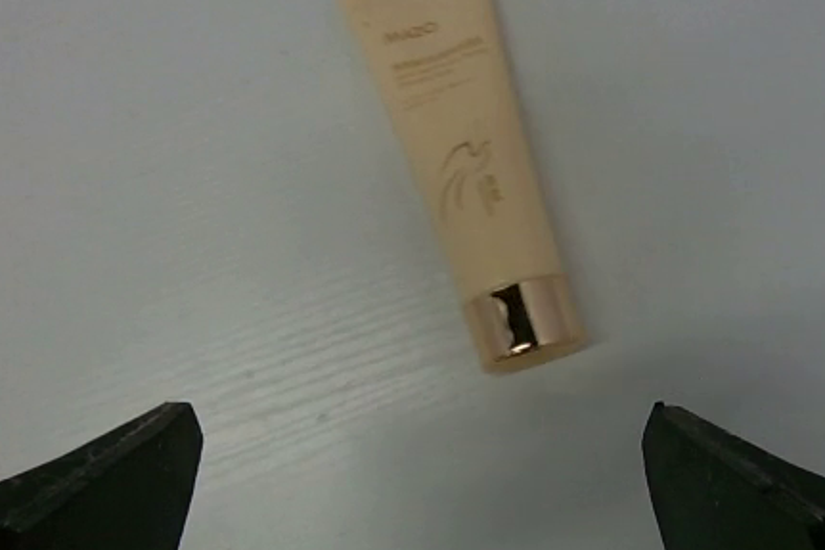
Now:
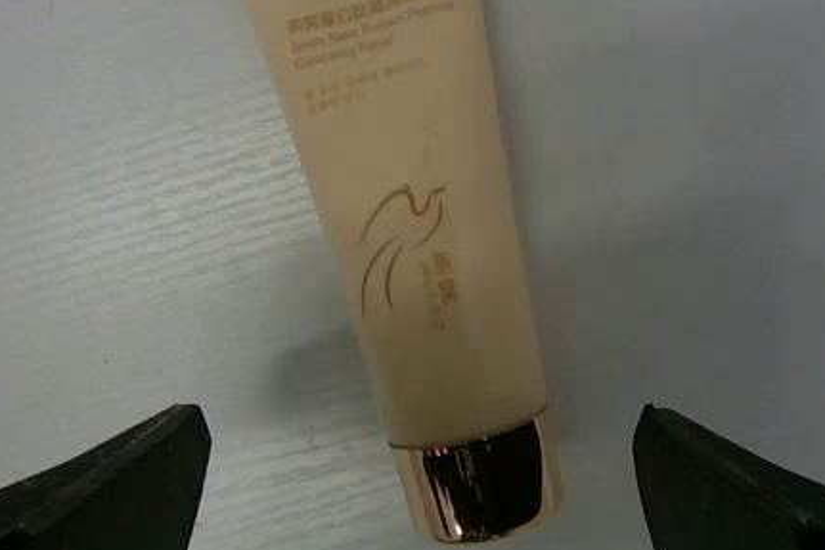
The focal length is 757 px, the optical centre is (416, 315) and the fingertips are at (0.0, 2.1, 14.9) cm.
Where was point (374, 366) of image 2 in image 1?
[448, 247]
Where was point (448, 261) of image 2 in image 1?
[495, 179]
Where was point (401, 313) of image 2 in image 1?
[466, 211]
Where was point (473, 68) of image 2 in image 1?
[502, 81]
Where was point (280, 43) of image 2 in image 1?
[388, 77]
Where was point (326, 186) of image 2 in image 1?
[417, 147]
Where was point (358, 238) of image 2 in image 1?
[438, 173]
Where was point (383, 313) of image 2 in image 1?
[456, 213]
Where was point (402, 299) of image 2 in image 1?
[467, 203]
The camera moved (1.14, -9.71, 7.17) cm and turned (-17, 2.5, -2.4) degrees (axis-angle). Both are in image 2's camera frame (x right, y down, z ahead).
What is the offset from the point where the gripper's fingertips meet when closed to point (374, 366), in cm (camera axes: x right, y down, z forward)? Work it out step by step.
Same point in image 1: (448, 247)
Lens distortion: small
Corrected for the turn = (448, 247) rotated by (17, -2.5, 2.4) degrees = (424, 8)
Shift in y = 8 - 366 = -358 px
Pixels from centre = 8 - 315 = -307 px
Depth = (focal length * move down - pixels from centre * move ahead) / shift = (757 * (-9.71) - (-307) * 7.17) / (-358) = (-7350.47 - (-2201.19)) / (-358) = -5149.28 / (-358) = 14.4 cm
Right of the camera = (x - centre x) * depth / focal length = (374 - 416) * 14.4 / 757 = -0.8 cm
Down from the camera = (y - centre y) * depth / focal length = (366 - 315) * 14.4 / 757 = 1.0 cm
Offset = (right, down, depth) - fingertips = (-0.8, 1.0, 14.4) - (0.0, 2.1, 14.9) = (-0.8, -1.1, -0.5) cm
Would the fingertips close on that exact spot? maybe
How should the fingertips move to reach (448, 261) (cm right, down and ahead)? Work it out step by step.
Same point in image 1: (495, 179)
Lens distortion: small
Corrected for the turn = (495, 179) rotated by (17, -2.5, 2.4) degrees = (479, -69)
Shift in y = -69 - 261 = -330 px
Pixels from centre = -69 - 315 = -384 px
Depth = (focal length * move down - pixels from centre * move ahead) / shift = (757 * (-9.71) - (-384) * 7.17) / (-330) = (-7350.47 - (-2753.28)) / (-330) = -4597.19 / (-330) = 13.9 cm
Right of the camera = (x - centre x) * depth / focal length = (448 - 416) * 13.9 / 757 = 0.6 cm
Down from the camera = (y - centre y) * depth / focal length = (261 - 315) * 13.9 / 757 = -1.0 cm
Offset = (right, down, depth) - fingertips = (0.6, -1.0, 13.9) - (0.0, 2.1, 14.9) = (0.6, -3.1, -1.0) cm
Would the fingertips close on that exact spot? no
